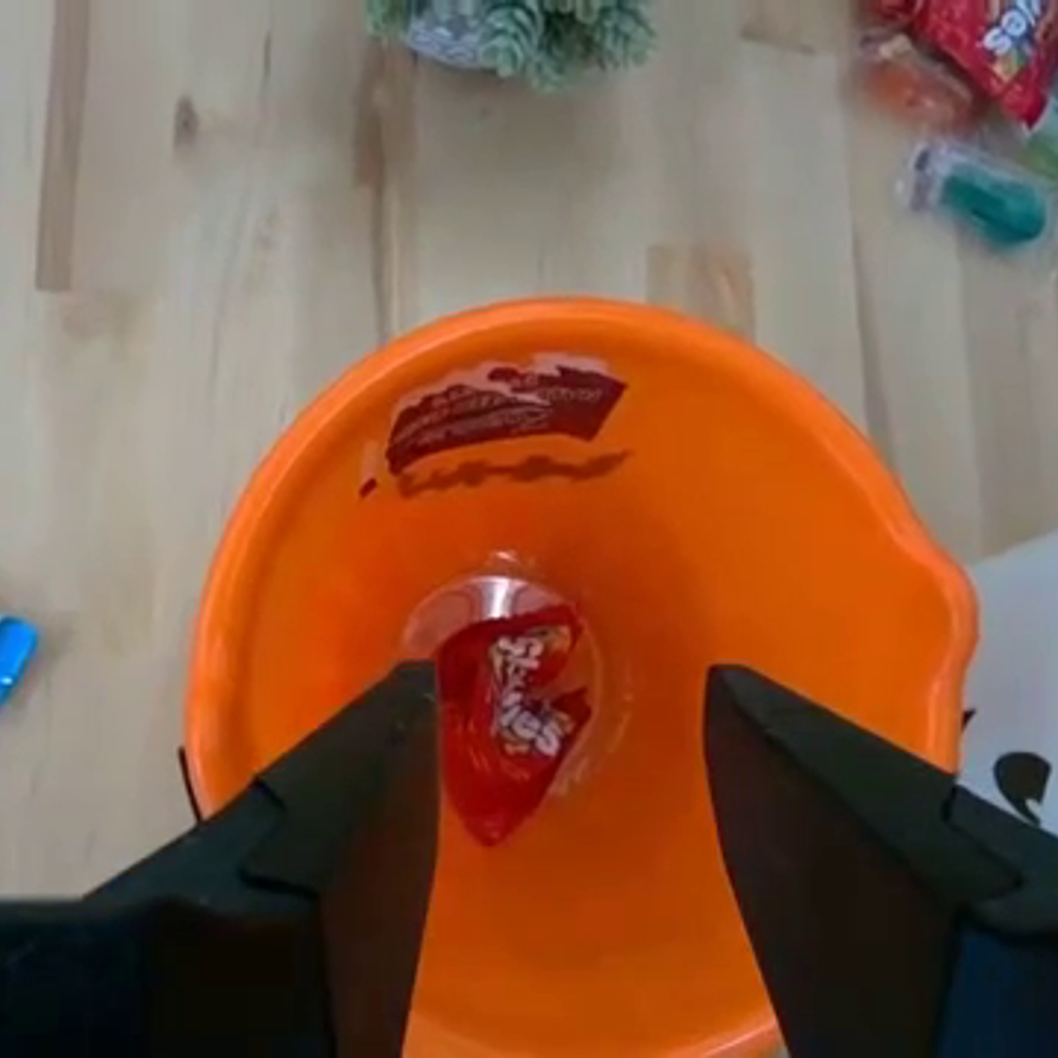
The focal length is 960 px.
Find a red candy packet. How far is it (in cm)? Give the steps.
Pixel: (512, 695)
Edges: (508, 618), (520, 820)
Size in pixels = sqrt((520 - 508)^2 + (820 - 618)^2) = 202 px
True size ≈ 6.5 cm
Distance from the camera = focal length * true size / size in pixels = 960 * 6.5 / 202 = 30.9 cm
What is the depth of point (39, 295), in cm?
32.5
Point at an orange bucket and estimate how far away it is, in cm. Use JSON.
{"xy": [571, 436], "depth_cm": 26.3}
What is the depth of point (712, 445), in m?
0.246
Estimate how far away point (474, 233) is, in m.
0.354
